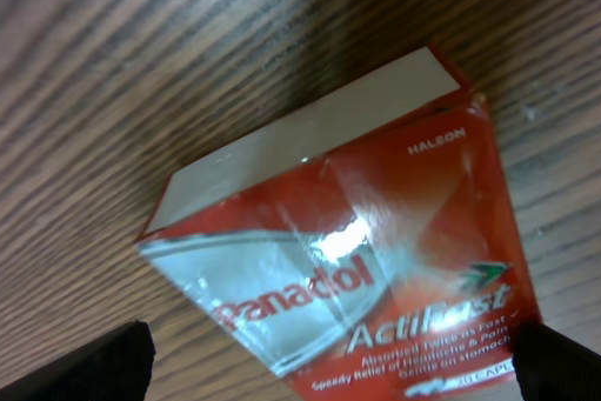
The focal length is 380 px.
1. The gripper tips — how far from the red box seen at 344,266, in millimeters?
28
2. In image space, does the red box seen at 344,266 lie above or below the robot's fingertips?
above
